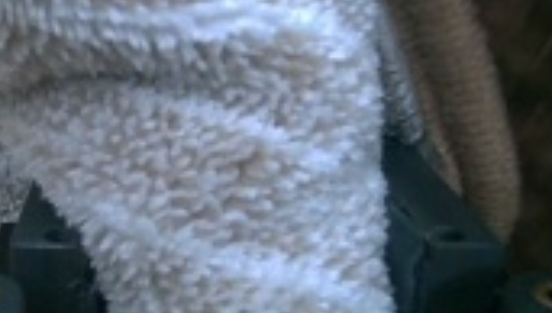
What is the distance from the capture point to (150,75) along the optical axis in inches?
3.05

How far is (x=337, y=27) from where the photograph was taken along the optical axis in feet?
0.27

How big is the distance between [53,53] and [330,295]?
4.1 centimetres

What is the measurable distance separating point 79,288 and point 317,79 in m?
0.04

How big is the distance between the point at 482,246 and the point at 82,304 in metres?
0.04

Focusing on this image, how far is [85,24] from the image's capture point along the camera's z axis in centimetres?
7.6

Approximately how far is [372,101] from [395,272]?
0.02 m

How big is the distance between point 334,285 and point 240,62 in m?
0.03

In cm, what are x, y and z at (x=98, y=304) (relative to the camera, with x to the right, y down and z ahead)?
(-2.0, 1.7, 7.8)

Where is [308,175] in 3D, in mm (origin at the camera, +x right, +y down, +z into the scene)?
(3, 2, 79)

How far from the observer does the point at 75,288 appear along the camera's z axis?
0.07 meters

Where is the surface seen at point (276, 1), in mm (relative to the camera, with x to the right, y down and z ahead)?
(0, -17, 78)

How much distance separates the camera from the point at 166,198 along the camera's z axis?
7.7 cm

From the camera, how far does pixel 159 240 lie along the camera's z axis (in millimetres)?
76

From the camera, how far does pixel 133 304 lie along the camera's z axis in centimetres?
7.6

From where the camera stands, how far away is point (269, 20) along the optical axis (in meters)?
0.08

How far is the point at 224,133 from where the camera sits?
0.08m
